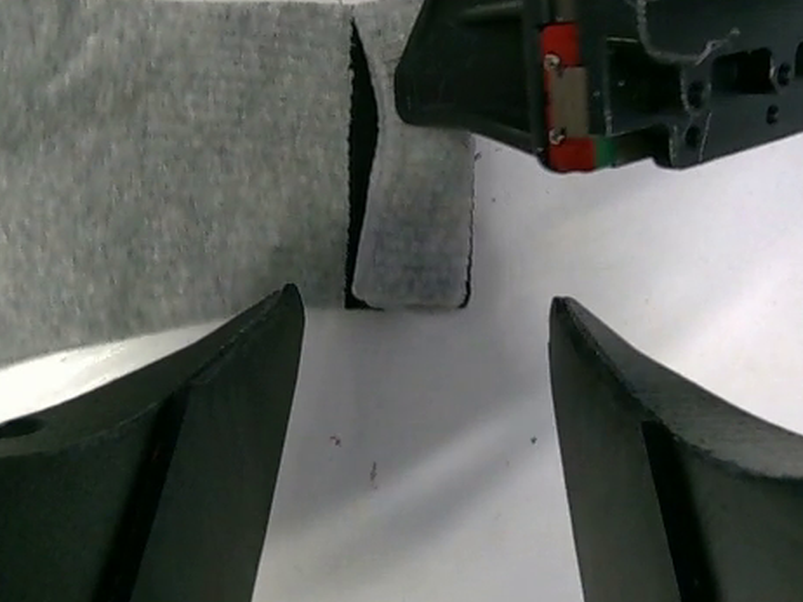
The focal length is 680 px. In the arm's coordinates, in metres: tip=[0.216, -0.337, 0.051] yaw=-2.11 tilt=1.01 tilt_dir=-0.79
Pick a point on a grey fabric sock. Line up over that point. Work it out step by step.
Grey fabric sock: pixel (124, 167)
Going straight down, the gripper lands at: (379, 304)
Offset right in the picture: about -0.065 m
Offset up in the picture: about 0.033 m
Picture right, in the arm's axes = (cos(yaw), sin(yaw)) = (cos(-2.11), sin(-2.11)) = (-0.513, -0.858)
Picture up, in the arm's axes = (-sin(yaw), cos(yaw)) = (0.858, -0.513)
Move = offset right * picture right + offset up * picture up = -0.065 * (-0.513, -0.858) + 0.033 * (0.858, -0.513) = (0.062, 0.039) m
New position = tip + move = (0.216, -0.337) + (0.062, 0.039) = (0.278, -0.298) m
Distance to move = sqrt(0.062^2 + 0.039^2) = 0.073 m
Lined up before moving (within 0.02 m)? 0.073 >= 0.02, so no
